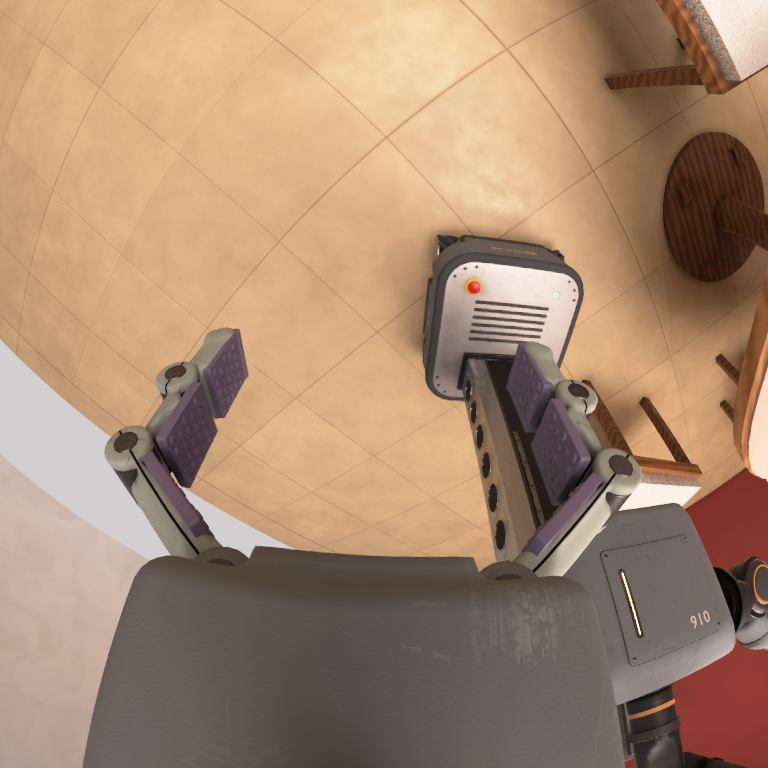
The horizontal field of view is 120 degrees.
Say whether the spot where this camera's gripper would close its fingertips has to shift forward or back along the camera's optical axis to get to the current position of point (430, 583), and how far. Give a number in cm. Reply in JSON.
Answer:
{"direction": "back", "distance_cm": 9.0}

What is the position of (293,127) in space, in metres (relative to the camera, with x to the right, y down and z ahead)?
(-0.254, -0.721, 0.831)

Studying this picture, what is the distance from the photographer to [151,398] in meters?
1.462

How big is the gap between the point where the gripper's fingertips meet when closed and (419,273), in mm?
1033

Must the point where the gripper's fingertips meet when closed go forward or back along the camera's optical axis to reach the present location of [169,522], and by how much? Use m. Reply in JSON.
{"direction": "back", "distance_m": 0.071}

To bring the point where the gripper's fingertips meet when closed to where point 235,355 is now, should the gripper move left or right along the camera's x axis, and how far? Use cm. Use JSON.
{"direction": "left", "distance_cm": 5.3}

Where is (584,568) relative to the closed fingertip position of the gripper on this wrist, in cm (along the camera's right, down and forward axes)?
(22.4, 21.4, 18.7)

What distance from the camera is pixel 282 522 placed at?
80.42 inches

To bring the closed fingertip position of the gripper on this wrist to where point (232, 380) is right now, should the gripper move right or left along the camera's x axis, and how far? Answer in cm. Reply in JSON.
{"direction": "left", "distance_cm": 5.4}

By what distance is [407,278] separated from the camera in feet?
3.680

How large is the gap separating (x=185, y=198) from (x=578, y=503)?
126.3 cm

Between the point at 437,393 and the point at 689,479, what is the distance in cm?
104.3

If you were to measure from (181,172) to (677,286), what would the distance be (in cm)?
179.7

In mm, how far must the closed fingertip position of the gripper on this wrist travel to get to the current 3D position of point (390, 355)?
1166

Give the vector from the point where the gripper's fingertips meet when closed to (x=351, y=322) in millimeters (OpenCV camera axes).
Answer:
(-108, -197, 1084)

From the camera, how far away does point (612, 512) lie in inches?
3.27

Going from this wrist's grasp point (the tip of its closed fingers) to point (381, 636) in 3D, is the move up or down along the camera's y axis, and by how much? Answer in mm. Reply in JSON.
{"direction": "down", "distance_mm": 44}

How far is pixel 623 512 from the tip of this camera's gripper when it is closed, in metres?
0.428

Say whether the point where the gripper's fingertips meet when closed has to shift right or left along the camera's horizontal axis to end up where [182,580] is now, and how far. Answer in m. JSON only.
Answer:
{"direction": "left", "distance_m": 0.028}

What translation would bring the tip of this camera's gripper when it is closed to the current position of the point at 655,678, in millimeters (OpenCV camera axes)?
(288, 320, 78)
